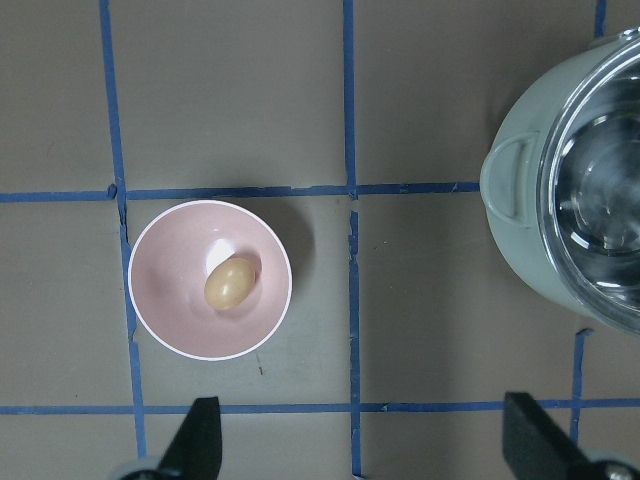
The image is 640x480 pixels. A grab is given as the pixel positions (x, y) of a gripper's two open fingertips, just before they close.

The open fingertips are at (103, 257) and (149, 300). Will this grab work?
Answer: No

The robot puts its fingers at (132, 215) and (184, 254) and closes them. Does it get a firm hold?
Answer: Yes

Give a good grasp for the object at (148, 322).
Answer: [[165, 207], [226, 273]]

